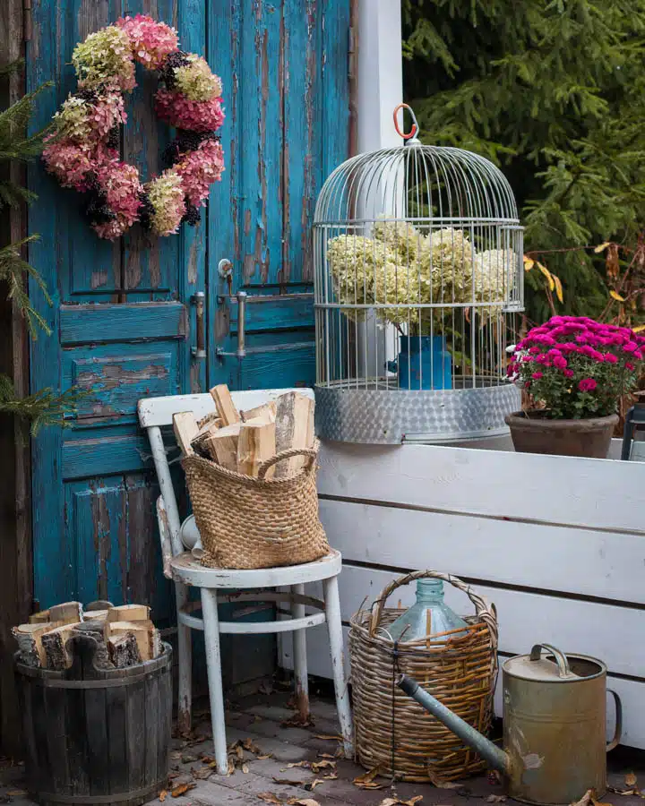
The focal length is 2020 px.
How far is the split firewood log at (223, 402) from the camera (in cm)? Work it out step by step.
Endpoints: (216, 385), (233, 424)
True size ≈ 12.9 cm
Size in pixels = √((233 - 216)² + (424 - 385)²) = 43 px
Depth = focal length · true size / size in pixels = 2020 · 12.9 / 43 = 606.0 cm
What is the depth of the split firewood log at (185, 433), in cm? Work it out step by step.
Endpoints: (182, 411), (191, 455)
True size ≈ 13.3 cm
Size in pixels = √((191 - 182)² + (455 - 411)²) = 45 px
Depth = focal length · true size / size in pixels = 2020 · 13.3 / 45 = 597.0 cm
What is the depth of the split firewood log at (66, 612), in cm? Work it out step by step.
Endpoints: (49, 614), (82, 611)
True size ≈ 9.6 cm
Size in pixels = √((82 - 49)² + (614 - 611)²) = 33 px
Depth = focal length · true size / size in pixels = 2020 · 9.6 / 33 = 587.6 cm
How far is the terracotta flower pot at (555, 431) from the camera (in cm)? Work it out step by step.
Endpoints: (505, 421), (615, 428)
True size ≈ 33.0 cm
Size in pixels = √((615 - 505)² + (428 - 421)²) = 110 px
Depth = focal length · true size / size in pixels = 2020 · 33.0 / 110 = 606.0 cm
